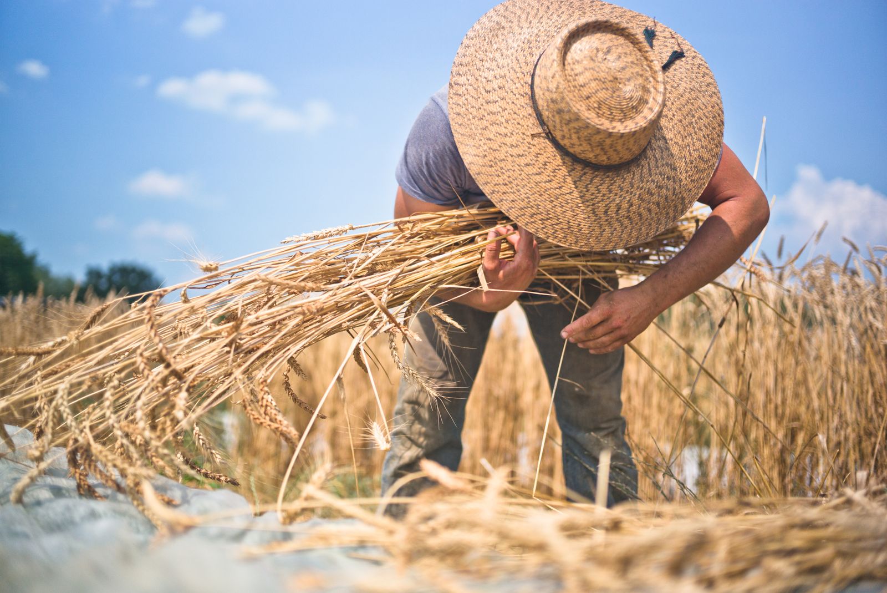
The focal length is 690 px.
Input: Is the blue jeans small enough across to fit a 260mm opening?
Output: No.
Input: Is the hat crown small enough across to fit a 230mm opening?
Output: Yes.
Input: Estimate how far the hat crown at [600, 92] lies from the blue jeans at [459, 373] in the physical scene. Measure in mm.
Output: 594mm.
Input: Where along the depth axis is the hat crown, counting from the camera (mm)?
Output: 878mm.
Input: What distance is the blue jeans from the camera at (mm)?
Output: 1280mm.
